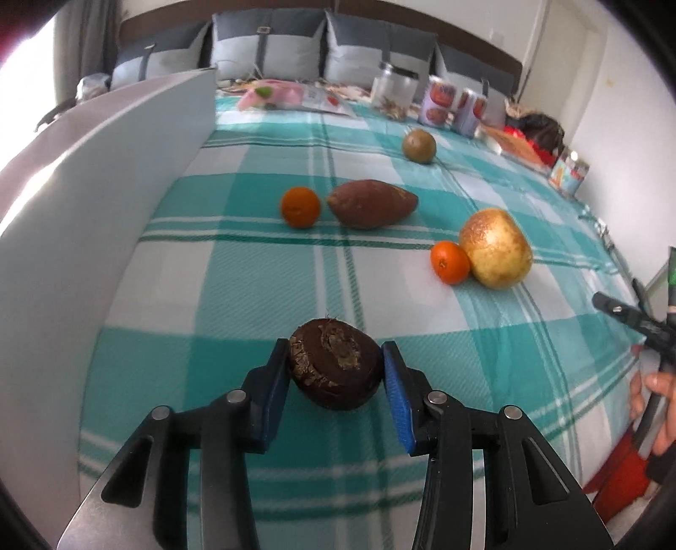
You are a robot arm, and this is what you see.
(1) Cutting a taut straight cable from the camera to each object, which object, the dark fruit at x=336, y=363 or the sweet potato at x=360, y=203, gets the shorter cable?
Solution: The dark fruit.
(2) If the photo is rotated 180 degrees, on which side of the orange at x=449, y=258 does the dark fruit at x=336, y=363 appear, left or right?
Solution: Right.
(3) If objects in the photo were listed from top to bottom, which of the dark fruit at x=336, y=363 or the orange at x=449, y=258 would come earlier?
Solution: The orange.
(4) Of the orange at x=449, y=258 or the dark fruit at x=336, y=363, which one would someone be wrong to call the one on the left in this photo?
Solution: The orange.
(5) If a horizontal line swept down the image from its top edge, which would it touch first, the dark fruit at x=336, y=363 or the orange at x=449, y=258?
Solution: The orange.
